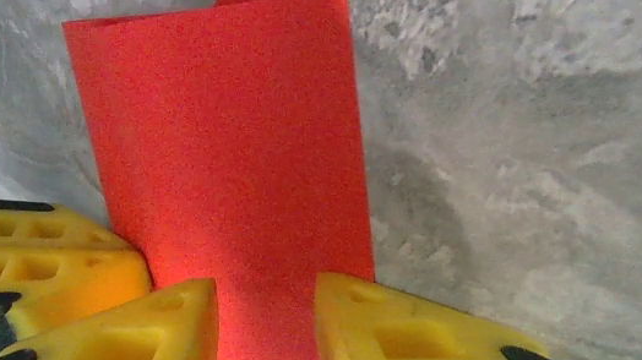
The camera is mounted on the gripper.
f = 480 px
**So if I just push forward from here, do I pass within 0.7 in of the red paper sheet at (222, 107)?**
no

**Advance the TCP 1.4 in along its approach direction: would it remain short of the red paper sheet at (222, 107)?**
no

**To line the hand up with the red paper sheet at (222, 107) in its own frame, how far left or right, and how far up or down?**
left: 0.4 in, up: 1.4 in

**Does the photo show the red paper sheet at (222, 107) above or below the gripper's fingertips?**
above

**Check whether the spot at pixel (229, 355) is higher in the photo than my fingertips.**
no

